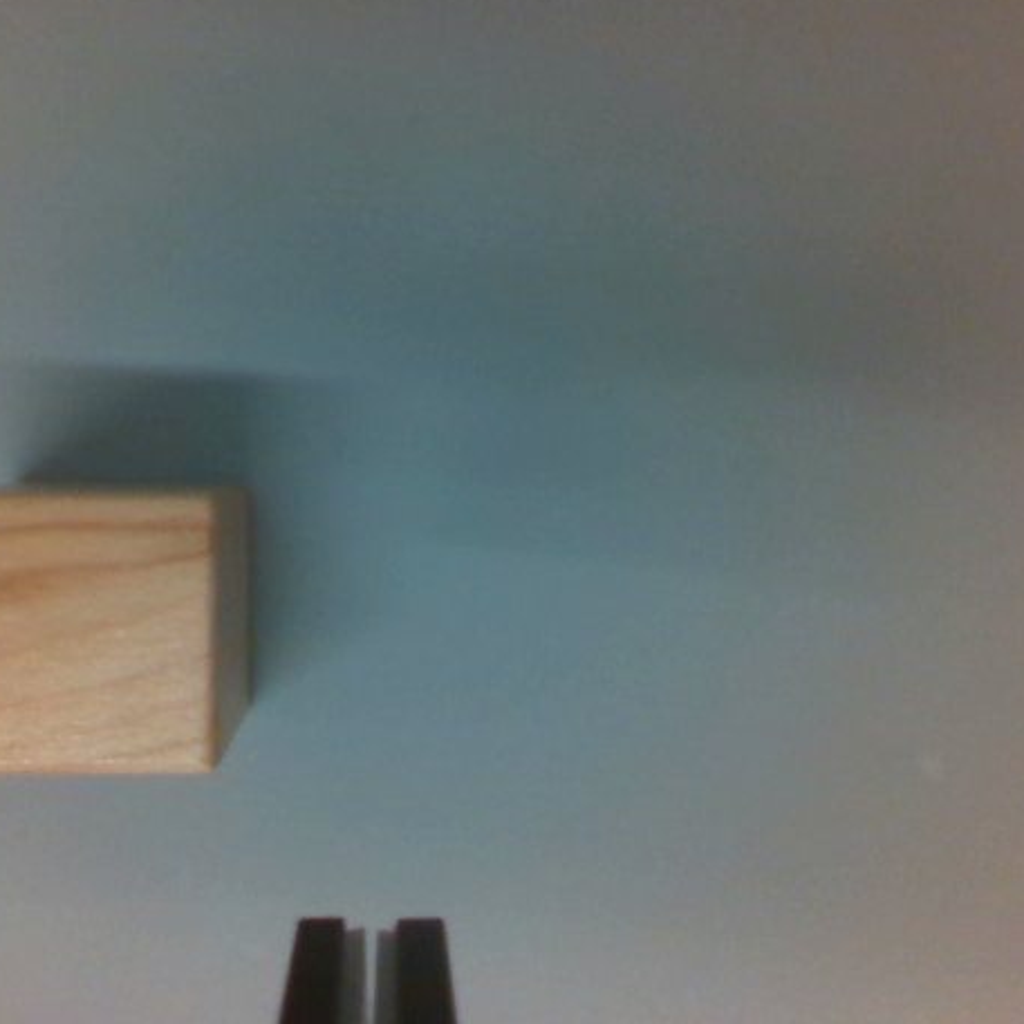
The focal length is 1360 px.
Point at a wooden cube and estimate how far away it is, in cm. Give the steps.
Position in the image: (88, 610)
Edges: (89, 491), (89, 771)
Size in pixels = 771 - 491 = 280 px
True size ≈ 4.4 cm
Distance from the camera = focal length * true size / size in pixels = 1360 * 4.4 / 280 = 21.4 cm
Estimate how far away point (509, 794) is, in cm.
25.5
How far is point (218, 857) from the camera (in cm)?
25.7
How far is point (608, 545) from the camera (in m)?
0.253
